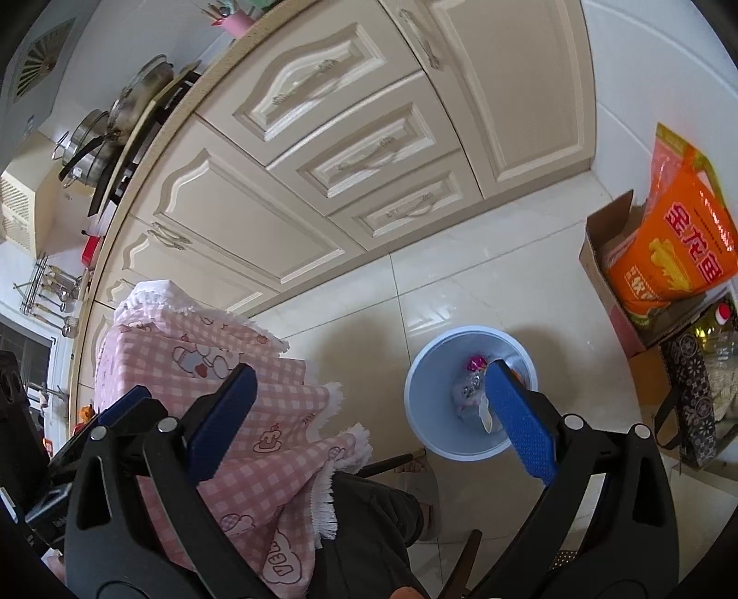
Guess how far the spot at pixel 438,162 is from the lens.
It's 64.0 centimeters away.
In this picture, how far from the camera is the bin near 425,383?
55.4 centimeters.
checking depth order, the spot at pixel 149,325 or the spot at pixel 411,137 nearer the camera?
The spot at pixel 149,325 is closer.
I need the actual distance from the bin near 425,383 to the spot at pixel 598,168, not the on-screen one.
Roughly 83.2 centimeters in a straight line.
